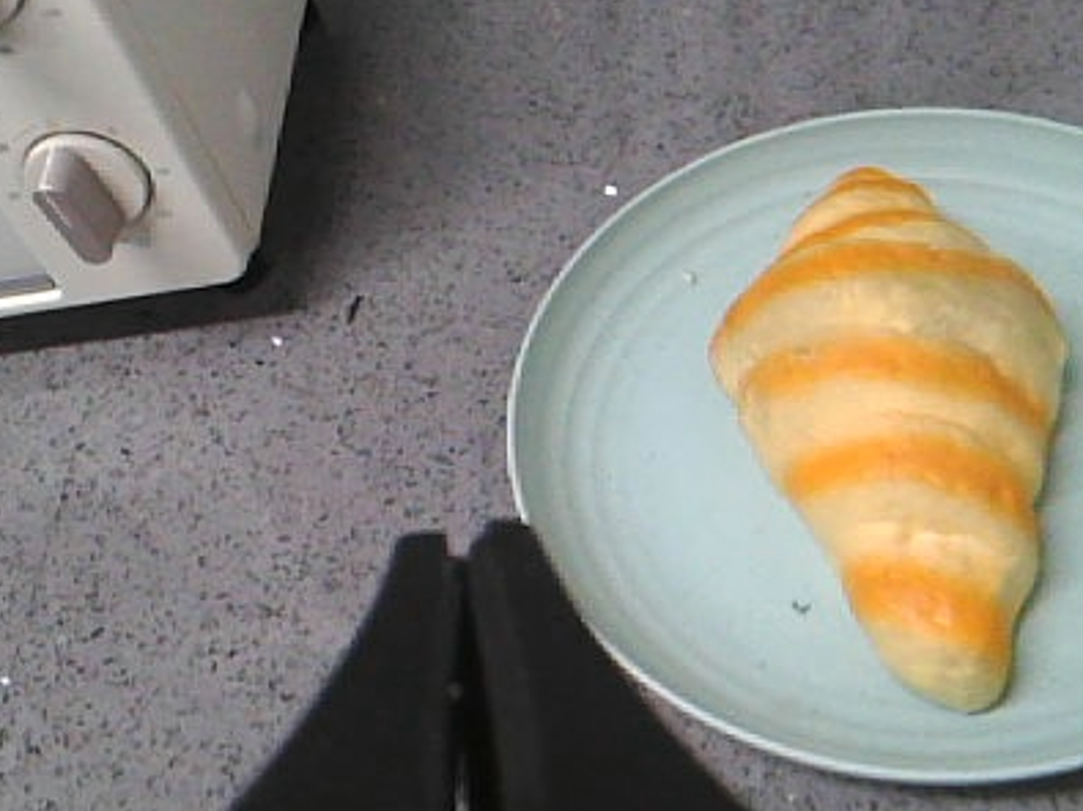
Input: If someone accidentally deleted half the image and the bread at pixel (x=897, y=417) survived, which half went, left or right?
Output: Left
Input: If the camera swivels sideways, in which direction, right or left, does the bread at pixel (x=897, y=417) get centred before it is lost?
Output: Right
